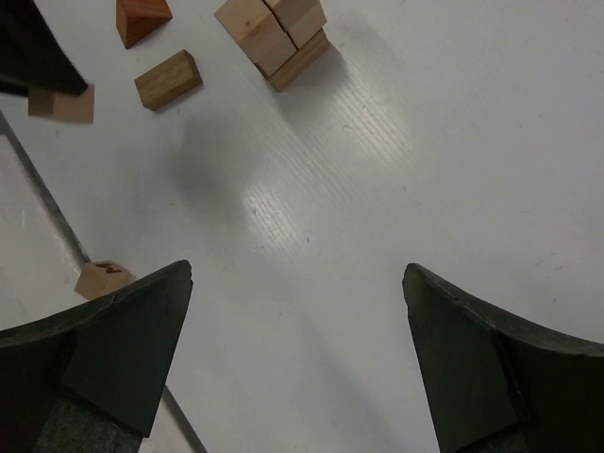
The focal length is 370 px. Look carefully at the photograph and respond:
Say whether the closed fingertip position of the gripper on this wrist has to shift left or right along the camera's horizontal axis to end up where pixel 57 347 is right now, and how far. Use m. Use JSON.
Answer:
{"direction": "left", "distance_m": 0.045}

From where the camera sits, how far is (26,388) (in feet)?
0.213

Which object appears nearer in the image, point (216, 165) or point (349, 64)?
point (349, 64)

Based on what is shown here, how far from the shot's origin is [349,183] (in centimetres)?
30.8

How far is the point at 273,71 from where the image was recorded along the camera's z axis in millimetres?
294

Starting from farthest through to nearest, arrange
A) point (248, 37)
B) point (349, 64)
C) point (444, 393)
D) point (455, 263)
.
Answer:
point (349, 64) > point (455, 263) > point (248, 37) > point (444, 393)

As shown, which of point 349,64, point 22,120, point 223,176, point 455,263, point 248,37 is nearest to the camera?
point 248,37

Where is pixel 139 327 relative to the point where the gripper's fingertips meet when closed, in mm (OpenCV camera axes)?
(-44, 11, -43)

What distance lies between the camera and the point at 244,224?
0.331 meters

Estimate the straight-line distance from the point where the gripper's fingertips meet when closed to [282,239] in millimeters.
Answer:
174

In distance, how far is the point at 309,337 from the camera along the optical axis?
0.314m

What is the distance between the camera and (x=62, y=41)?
1.275 ft

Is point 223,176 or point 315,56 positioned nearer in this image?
point 315,56

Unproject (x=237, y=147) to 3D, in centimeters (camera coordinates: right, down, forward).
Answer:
(-6.5, -6.9, 33.5)

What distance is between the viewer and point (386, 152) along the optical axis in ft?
0.988

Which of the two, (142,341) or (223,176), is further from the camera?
(223,176)

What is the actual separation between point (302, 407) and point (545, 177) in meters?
0.266

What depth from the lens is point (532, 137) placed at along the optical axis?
0.899 feet

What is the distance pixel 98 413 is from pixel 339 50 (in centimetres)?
30.6

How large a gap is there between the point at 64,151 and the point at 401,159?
343 mm

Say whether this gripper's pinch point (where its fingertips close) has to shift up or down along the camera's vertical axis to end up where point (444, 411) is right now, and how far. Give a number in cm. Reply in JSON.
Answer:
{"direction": "down", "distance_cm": 3.4}

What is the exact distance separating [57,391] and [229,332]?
0.882 feet

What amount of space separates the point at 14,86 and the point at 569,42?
395mm

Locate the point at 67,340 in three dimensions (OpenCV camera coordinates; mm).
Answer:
(-50, 24, 76)

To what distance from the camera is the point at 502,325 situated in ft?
0.277

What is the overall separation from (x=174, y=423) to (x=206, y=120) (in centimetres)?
28.4

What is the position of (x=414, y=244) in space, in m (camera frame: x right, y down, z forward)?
(0.083, 0.016, 0.294)
